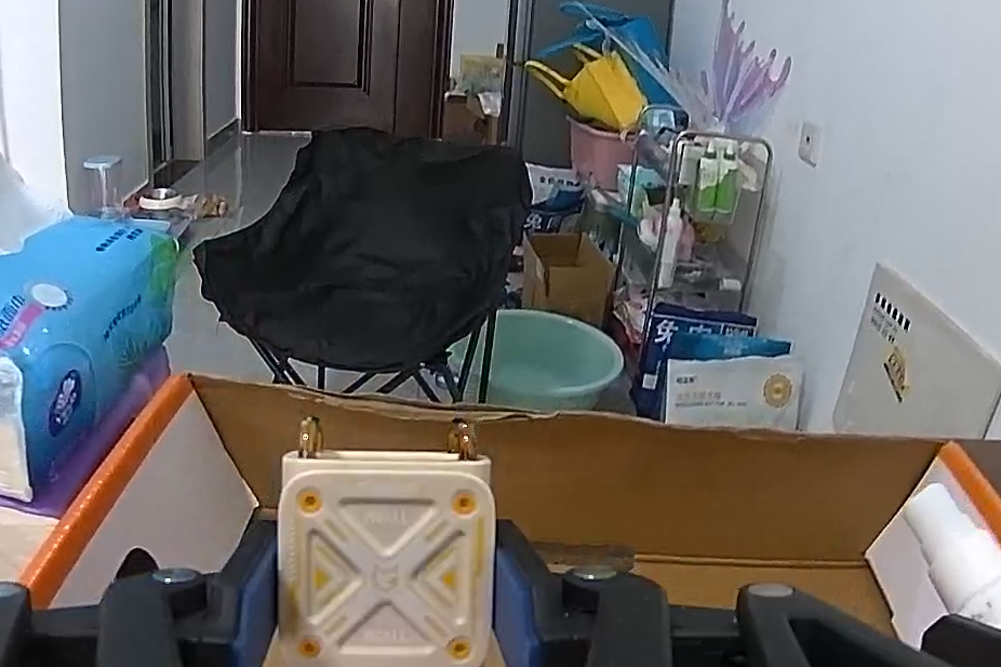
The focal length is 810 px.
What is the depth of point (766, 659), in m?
0.077
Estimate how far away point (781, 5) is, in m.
1.659
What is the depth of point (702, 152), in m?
1.691
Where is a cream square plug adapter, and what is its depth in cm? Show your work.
Location: (384, 563)
Edges: (279, 563), (493, 570)
Size in pixels = √((493 − 279)² + (570 − 563)²) = 214 px
Physical size ≈ 3.4 cm
Depth = focal length × physical size ÷ size in pixels = 810 × 3.4 ÷ 214 = 12.9 cm
